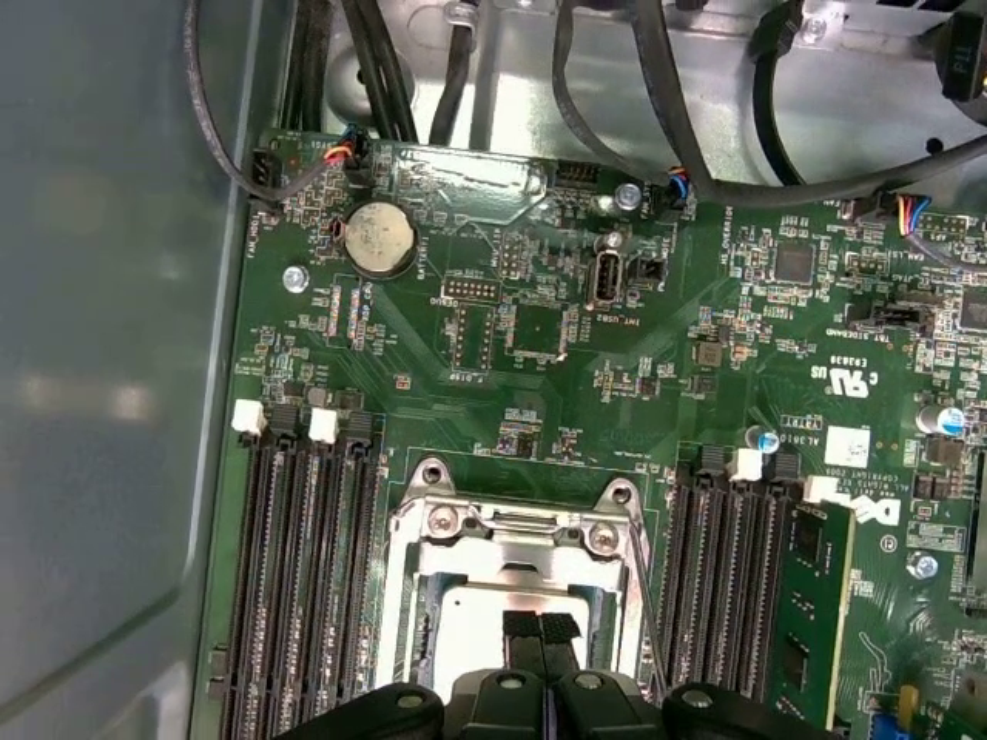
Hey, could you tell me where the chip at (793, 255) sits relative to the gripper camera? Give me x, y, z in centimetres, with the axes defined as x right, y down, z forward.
[9.0, -3.7, 18.1]
